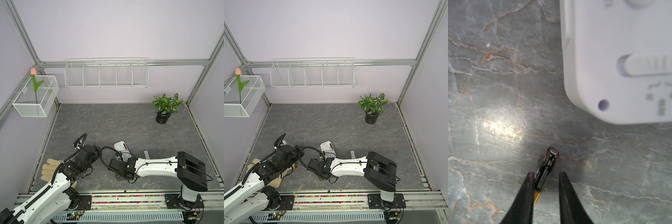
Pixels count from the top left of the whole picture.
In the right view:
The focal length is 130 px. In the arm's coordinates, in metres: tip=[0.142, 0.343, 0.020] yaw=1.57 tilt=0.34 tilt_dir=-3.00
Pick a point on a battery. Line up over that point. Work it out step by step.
Battery: pixel (547, 168)
Spot straight below the gripper: (546, 174)
Error right in the image ≈ 0.000 m
Error up in the image ≈ 0.005 m
Image right, in the arm's axes = (cos(yaw), sin(yaw)) = (cos(1.57), sin(1.57)) = (0.001, 1.000)
Image up, in the arm's axes = (-sin(yaw), cos(yaw)) = (-1.000, 0.001)
Move = error right * image right + error up * image up = 0.000 * (0.001, 1.000) + 0.005 * (-1.000, 0.001) = (-0.005, 0.000) m
Target = tip + move = (0.142, 0.343) + (-0.005, 0.000) = (0.137, 0.343) m
Distance to move = sqrt((-0.005)^2 + 0.000^2) = 0.005 m
Lined up before moving (within 0.02 m)? 0.005 < 0.02, so yes
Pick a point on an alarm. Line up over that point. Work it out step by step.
Alarm: pixel (646, 58)
Spot straight below the gripper: (546, 174)
Error right in the image ≈ 0.039 m
Error up in the image ≈ 0.073 m
Image right, in the arm's axes = (cos(yaw), sin(yaw)) = (cos(1.57), sin(1.57)) = (0.001, 1.000)
Image up, in the arm's axes = (-sin(yaw), cos(yaw)) = (-1.000, 0.001)
Move = error right * image right + error up * image up = 0.039 * (0.001, 1.000) + 0.073 * (-1.000, 0.001) = (-0.073, 0.039) m
Target = tip + move = (0.142, 0.343) + (-0.073, 0.039) = (0.069, 0.382) m
Distance to move = sqrt((-0.073)^2 + 0.039^2) = 0.083 m
Lined up before moving (within 0.02 m)? 0.083 >= 0.02, so no
